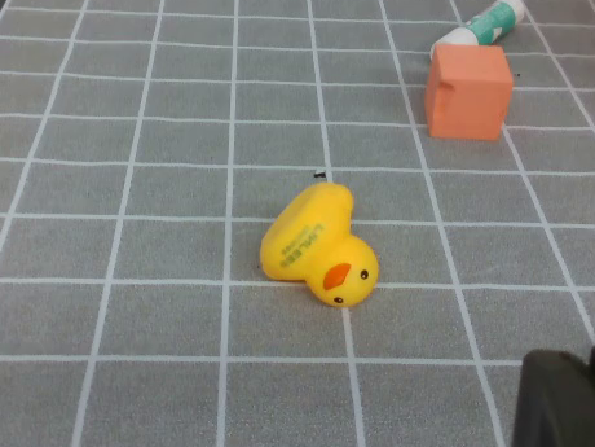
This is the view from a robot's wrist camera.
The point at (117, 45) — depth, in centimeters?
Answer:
47.5 centimeters
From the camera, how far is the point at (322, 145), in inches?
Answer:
16.1 inches
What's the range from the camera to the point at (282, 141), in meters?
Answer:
0.409 meters
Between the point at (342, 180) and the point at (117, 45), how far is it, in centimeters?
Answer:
18.2 centimeters
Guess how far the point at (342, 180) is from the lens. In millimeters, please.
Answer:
387 millimeters
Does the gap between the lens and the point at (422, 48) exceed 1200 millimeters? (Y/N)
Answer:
N
